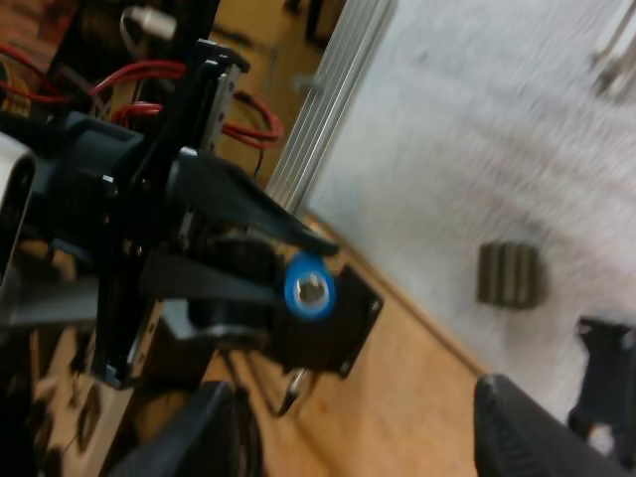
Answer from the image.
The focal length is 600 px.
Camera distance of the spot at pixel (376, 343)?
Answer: 54.8 cm
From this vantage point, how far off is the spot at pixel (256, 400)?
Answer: 69.3 cm
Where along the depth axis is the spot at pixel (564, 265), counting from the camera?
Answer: 40.3 cm
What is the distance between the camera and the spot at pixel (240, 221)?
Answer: 26.1 cm
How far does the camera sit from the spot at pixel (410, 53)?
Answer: 60.6 cm
